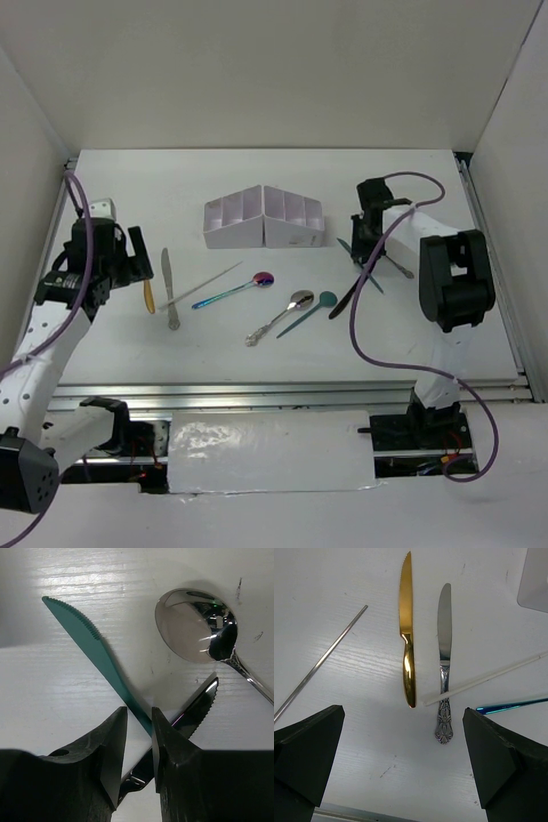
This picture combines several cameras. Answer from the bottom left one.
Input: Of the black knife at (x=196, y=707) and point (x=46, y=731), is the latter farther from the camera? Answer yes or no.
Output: Yes.
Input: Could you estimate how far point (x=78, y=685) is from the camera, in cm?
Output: About 15.1 cm.
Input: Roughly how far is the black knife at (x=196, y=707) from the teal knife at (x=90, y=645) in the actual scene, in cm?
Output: About 7.8 cm apart.
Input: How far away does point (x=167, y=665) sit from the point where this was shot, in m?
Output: About 0.136 m.
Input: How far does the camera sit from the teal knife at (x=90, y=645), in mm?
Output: Approximately 134 mm.
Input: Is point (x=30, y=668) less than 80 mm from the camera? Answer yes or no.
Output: No.
